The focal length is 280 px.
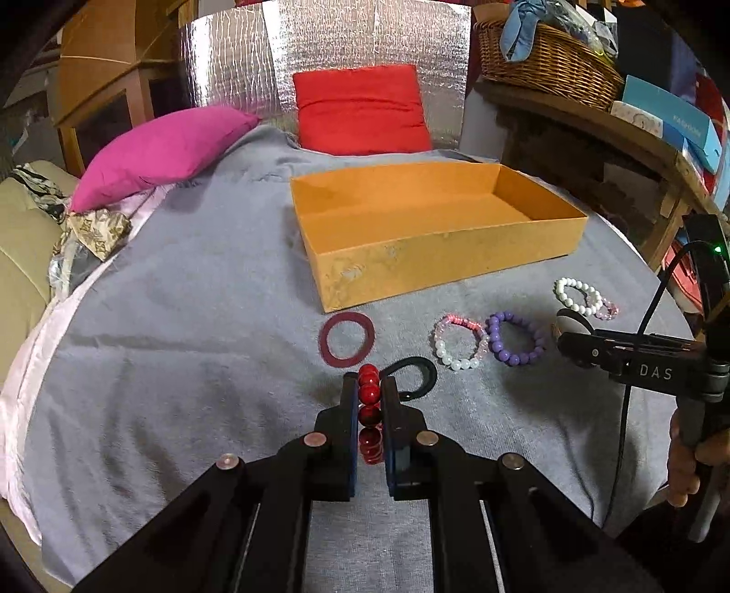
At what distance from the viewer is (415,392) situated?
0.639ft

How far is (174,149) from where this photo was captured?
32.7 cm

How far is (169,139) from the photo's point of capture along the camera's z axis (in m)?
0.331

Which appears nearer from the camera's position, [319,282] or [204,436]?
[204,436]

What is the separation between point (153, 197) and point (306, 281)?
1.582 feet

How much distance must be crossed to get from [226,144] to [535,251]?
0.590m

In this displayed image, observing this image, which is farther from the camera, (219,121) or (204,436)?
(219,121)

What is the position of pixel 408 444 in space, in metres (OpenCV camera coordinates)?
(0.013, 0.038, 0.073)

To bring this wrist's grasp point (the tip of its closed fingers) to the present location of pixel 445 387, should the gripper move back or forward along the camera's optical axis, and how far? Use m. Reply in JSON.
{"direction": "forward", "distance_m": 0.066}

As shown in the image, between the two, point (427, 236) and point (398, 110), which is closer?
point (427, 236)

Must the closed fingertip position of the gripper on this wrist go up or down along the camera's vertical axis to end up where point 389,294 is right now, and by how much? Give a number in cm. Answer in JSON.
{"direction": "up", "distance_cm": 5.2}

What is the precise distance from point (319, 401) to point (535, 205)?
16.14 inches

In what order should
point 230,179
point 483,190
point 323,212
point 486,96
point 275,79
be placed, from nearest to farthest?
point 323,212 < point 483,190 < point 230,179 < point 275,79 < point 486,96

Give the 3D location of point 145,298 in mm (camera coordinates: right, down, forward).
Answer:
(-272, -19, 269)

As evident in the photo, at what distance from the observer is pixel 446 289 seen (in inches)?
10.52

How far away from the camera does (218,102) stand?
66.5 centimetres

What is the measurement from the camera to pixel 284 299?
0.871ft

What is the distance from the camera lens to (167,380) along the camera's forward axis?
0.197m

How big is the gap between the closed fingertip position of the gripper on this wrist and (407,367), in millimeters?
87

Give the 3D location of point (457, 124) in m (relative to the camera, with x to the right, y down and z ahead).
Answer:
(0.355, -0.722, 0.848)

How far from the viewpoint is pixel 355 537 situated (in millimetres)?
128

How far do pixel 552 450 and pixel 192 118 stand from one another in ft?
2.489

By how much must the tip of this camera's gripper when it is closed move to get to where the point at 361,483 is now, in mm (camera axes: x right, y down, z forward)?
(-2, 72, 22)

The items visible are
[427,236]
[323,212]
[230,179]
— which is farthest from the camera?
[230,179]

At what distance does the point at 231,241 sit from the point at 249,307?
5.66 inches

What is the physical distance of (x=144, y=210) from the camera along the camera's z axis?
1.447 ft

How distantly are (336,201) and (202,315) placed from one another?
0.240 metres
